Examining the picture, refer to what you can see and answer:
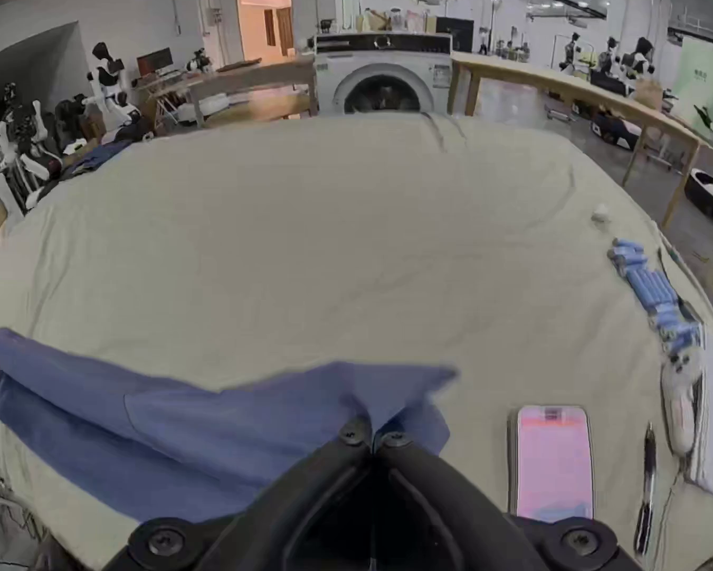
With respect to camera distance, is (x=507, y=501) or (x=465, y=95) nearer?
(x=507, y=501)

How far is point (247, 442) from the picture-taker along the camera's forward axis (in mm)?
203

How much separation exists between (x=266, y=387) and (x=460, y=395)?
0.570 feet

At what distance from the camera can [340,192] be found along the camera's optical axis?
19.24 inches

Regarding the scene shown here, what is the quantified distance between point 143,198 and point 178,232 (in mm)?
248

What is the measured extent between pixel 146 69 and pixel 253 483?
19.214 feet

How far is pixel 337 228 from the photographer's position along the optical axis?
1.366 ft

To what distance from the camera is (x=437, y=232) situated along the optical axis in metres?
0.40

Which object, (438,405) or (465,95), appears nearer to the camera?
(438,405)

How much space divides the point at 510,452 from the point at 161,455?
0.27m

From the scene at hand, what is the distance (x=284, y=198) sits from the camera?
48.6cm

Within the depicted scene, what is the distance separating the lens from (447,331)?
292mm

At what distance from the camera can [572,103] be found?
138.09 inches

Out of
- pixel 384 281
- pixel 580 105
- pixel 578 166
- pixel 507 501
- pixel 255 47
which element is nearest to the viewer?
pixel 507 501

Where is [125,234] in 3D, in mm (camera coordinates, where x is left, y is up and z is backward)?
(444, 98, -462)

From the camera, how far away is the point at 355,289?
0.34m

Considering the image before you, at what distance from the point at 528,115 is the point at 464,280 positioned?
4.10 metres

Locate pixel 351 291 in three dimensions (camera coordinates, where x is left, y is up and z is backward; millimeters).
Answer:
(6, -6, -335)

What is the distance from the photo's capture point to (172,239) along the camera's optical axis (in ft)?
1.42

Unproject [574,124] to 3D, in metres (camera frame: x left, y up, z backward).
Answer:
(-2.904, 2.196, -2.948)

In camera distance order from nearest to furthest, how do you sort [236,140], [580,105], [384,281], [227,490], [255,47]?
[227,490]
[384,281]
[236,140]
[580,105]
[255,47]

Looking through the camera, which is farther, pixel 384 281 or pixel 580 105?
pixel 580 105

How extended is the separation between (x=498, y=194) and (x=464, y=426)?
40.6 centimetres
